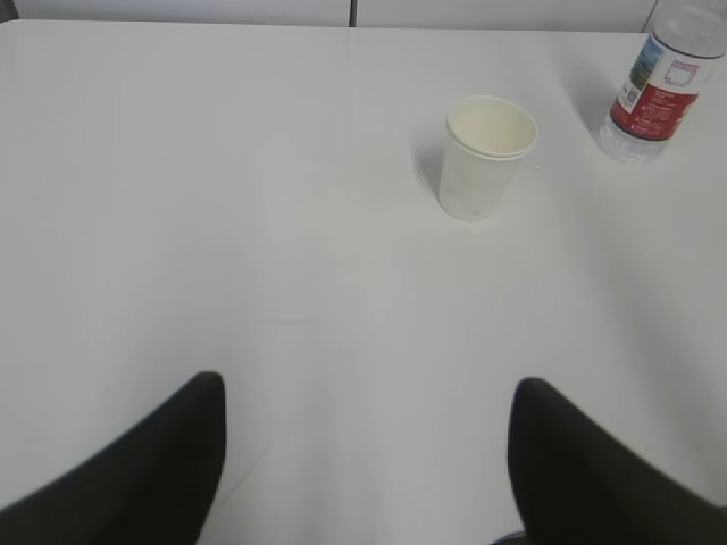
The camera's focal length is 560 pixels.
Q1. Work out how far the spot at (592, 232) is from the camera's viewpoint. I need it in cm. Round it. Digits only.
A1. 49

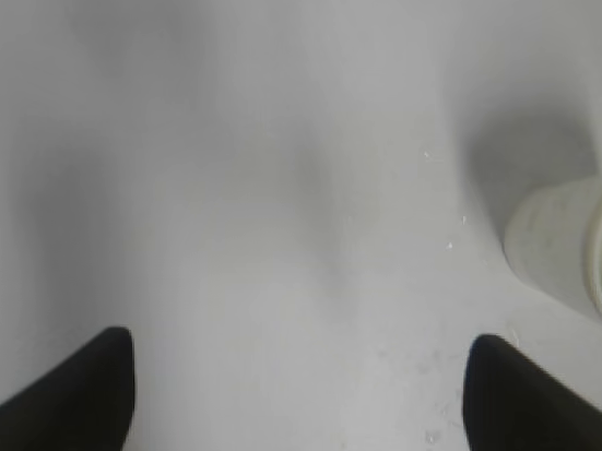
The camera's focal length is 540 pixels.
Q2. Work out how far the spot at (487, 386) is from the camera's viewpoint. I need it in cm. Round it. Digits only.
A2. 11

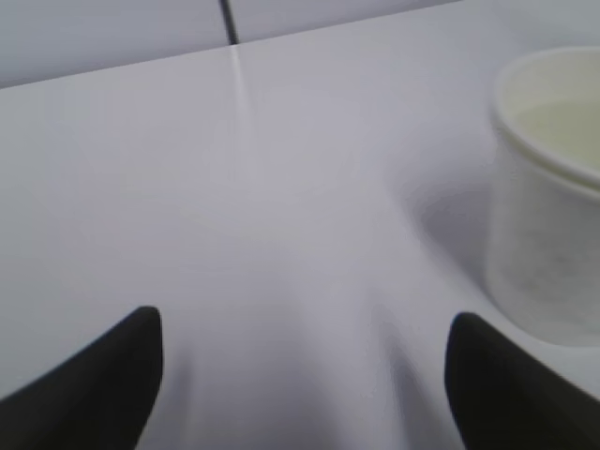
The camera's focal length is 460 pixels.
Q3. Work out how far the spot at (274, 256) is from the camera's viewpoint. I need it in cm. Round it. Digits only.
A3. 22

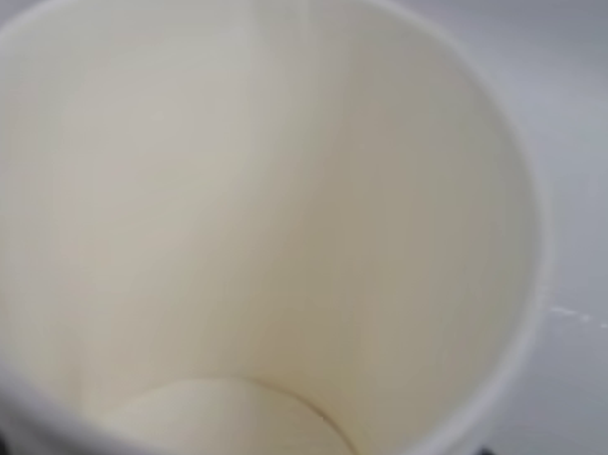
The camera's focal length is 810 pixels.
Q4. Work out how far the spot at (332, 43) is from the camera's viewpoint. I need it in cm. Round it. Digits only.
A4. 10

